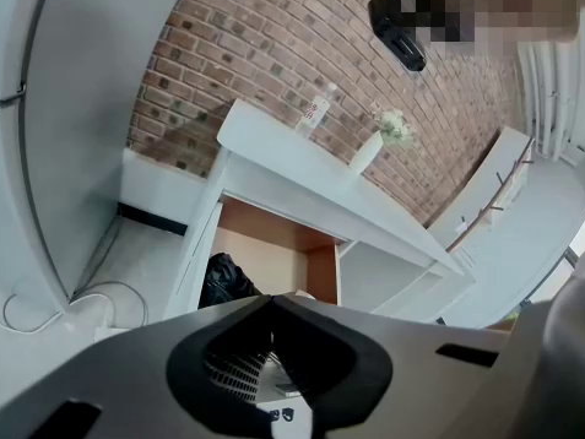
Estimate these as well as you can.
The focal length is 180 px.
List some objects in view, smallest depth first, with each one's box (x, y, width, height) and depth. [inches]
1. black plastic bag: [200, 253, 61, 55], 10.2 in
2. white cabinet: [166, 101, 304, 220], 10.9 in
3. white flower vase: [348, 131, 36, 44], 27.0 in

